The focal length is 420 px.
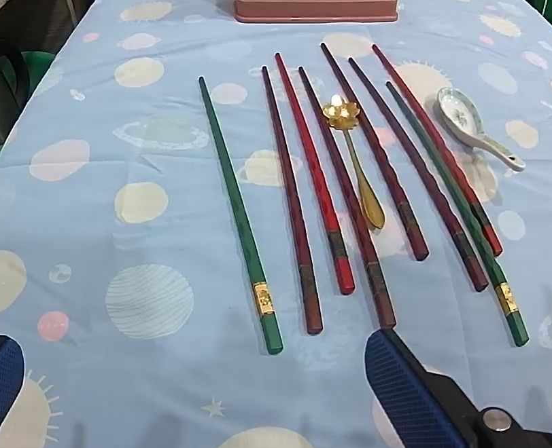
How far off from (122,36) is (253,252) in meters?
0.299

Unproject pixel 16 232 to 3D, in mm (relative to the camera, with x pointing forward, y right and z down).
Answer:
(239, -170, 7)

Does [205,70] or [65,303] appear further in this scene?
[205,70]

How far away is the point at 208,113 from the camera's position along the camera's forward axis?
0.312 m

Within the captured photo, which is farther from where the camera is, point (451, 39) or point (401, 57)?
point (451, 39)

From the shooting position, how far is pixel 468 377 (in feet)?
0.657

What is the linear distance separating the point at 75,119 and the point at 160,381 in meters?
0.228

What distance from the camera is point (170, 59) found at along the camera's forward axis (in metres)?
0.359

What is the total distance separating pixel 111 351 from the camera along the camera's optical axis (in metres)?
0.199

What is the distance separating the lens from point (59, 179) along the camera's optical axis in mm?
267

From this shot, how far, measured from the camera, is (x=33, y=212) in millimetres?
249

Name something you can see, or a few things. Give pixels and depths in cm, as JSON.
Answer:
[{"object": "blue dotted tablecloth", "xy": [122, 152], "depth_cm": 28.4}, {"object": "gold spoon", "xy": [357, 162], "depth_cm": 28.9}, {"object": "white ceramic spoon", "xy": [472, 125], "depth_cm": 31.8}]

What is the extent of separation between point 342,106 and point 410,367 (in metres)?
0.248

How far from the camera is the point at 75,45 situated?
38.2 centimetres

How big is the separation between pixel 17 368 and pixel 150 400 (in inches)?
4.18

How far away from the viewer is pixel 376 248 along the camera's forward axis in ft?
0.809

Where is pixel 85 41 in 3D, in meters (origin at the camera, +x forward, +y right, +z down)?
(0.385, -0.198, -0.199)

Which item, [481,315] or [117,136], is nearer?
[481,315]
